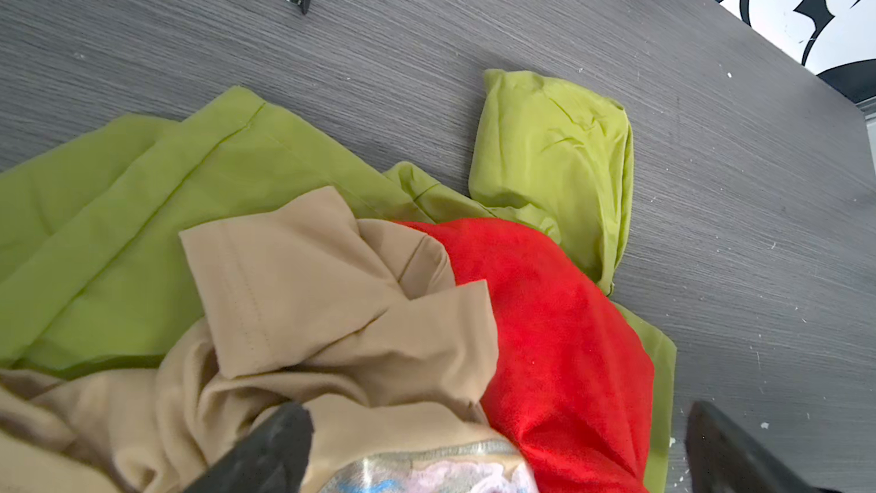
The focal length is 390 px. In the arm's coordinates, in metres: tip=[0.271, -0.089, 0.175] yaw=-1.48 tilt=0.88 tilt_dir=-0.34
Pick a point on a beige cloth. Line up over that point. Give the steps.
Beige cloth: at (345, 325)
Spot straight below the gripper: (364, 376)
Gap right in the picture: about -0.025 m
Gap up in the picture: about 0.025 m
Picture right, in the arm's axes = (cos(yaw), sin(yaw)) = (cos(-1.48), sin(-1.48)) = (0.091, -0.996)
Picture up, in the arm's axes = (-sin(yaw), cos(yaw)) = (0.996, 0.091)
Move = gap right * picture right + gap up * picture up = -0.025 * (0.091, -0.996) + 0.025 * (0.996, 0.091) = (0.023, 0.027) m
New position = tip + move = (0.271, -0.089) + (0.023, 0.027) = (0.294, -0.062) m
Distance to move = sqrt(0.023^2 + 0.027^2) = 0.035 m
Lined up before the move (within 0.02 m)? 0.035 >= 0.02, so no
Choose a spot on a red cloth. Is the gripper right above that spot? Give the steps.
Red cloth: at (568, 393)
Spot straight below the gripper: (364, 376)
Gap right in the picture: about 0.081 m
Gap up in the picture: about -0.003 m
Picture right, in the arm's axes = (cos(yaw), sin(yaw)) = (cos(-1.48), sin(-1.48)) = (0.091, -0.996)
Picture up, in the arm's axes = (-sin(yaw), cos(yaw)) = (0.996, 0.091)
Move = gap right * picture right + gap up * picture up = 0.081 * (0.091, -0.996) + (-0.003) * (0.996, 0.091) = (0.004, -0.081) m
New position = tip + move = (0.271, -0.089) + (0.004, -0.081) = (0.275, -0.170) m
Distance to move = sqrt(0.004^2 + (-0.081)^2) = 0.081 m
Lined up (within 0.02 m)? 0.081 >= 0.02, so no
